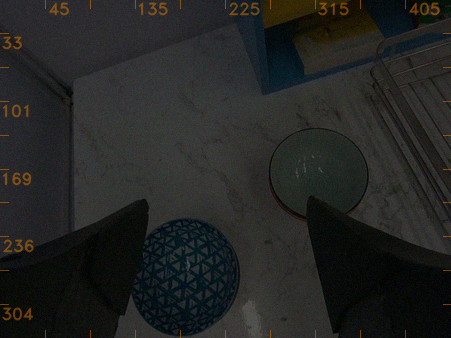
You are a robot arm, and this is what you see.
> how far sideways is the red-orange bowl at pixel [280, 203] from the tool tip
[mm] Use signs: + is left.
-62
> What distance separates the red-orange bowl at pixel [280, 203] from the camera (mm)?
329
